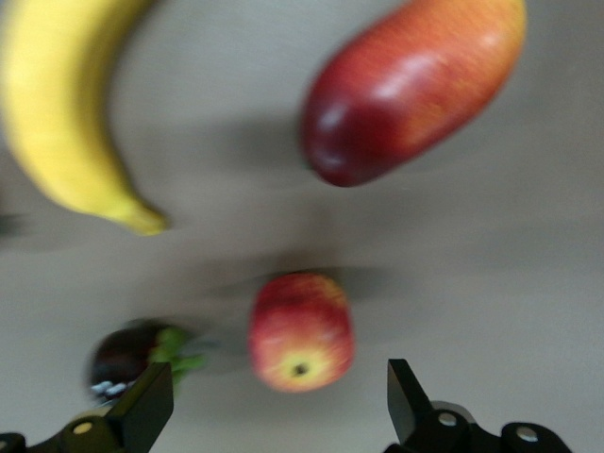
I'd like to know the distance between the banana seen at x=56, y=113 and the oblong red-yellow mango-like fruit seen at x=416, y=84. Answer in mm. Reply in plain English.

The segment joining the banana seen at x=56, y=113 and the oblong red-yellow mango-like fruit seen at x=416, y=84 has a length of 173 millimeters.

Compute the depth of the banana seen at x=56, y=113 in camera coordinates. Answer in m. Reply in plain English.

The banana seen at x=56, y=113 sits 0.181 meters from the camera.

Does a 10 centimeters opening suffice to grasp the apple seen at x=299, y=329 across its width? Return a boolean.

true

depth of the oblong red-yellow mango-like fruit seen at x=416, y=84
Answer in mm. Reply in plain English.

The z-distance from the camera to the oblong red-yellow mango-like fruit seen at x=416, y=84 is 146 millimeters.

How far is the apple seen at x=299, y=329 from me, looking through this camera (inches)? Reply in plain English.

Looking through the camera, the apple seen at x=299, y=329 is about 8.3 inches away.

